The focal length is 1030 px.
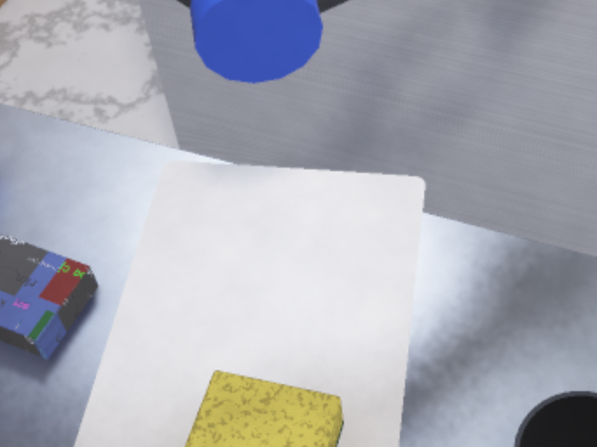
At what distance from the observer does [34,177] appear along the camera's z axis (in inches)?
34.17

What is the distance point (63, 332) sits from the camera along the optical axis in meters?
0.772

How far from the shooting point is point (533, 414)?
0.588 m

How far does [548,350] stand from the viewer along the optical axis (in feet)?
2.389

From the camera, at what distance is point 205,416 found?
68.4cm

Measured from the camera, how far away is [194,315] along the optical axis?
77.4 centimetres

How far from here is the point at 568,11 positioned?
1.032 meters

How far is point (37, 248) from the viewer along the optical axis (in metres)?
0.788
